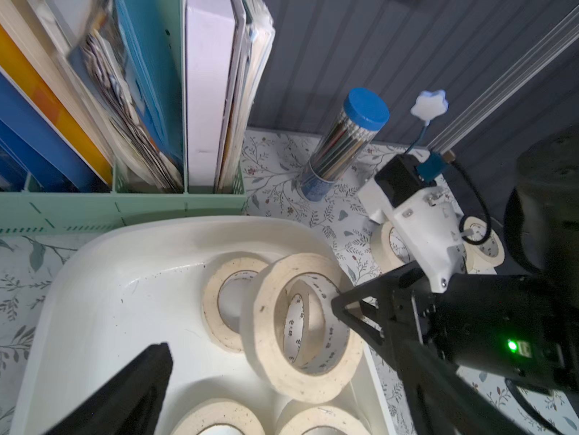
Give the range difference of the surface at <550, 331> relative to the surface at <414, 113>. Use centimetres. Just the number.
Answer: -25.3
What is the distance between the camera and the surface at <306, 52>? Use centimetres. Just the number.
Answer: 45.5
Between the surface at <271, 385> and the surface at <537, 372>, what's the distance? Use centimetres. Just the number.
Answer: 16.5
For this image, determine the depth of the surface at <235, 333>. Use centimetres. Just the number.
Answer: 30.8
